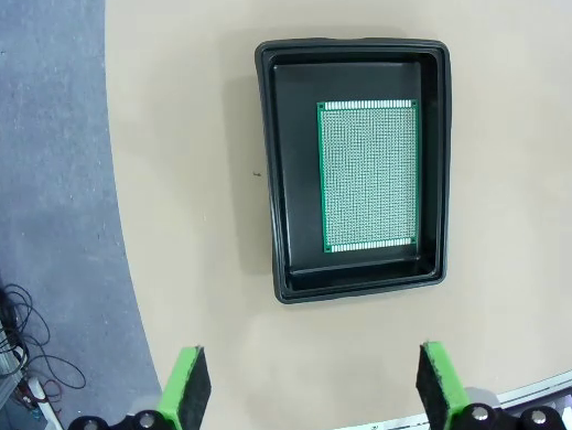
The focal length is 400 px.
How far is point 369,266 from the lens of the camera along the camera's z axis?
0.323m

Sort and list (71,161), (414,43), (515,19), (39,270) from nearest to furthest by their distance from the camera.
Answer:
(414,43) < (515,19) < (71,161) < (39,270)

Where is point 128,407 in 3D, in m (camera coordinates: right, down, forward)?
(-0.642, 0.756, 1.374)

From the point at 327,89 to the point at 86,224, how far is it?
1113 mm

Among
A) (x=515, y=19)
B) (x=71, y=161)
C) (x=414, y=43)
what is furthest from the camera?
(x=71, y=161)

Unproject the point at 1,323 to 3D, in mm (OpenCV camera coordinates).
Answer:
(-1082, 391, 1188)

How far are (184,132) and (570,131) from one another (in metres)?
0.349

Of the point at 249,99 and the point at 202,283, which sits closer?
the point at 249,99

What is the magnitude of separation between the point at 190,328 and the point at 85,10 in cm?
110.1

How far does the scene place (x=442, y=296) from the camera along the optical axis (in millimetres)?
342

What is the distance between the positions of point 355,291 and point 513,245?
16.8 centimetres

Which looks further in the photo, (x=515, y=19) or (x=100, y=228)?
(x=100, y=228)

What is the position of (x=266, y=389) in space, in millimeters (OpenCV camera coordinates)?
(-21, 167, 356)

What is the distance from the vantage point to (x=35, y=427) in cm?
138.2

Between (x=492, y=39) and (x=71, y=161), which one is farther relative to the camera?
(x=71, y=161)

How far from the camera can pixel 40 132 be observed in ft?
3.516

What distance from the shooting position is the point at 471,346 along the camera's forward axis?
36.4cm

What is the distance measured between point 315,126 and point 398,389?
0.275m

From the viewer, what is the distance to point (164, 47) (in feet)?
0.879

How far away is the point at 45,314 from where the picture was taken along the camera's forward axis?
124.0 cm

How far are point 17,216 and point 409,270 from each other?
130.9 cm

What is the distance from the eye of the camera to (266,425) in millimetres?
370

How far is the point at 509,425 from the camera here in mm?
83
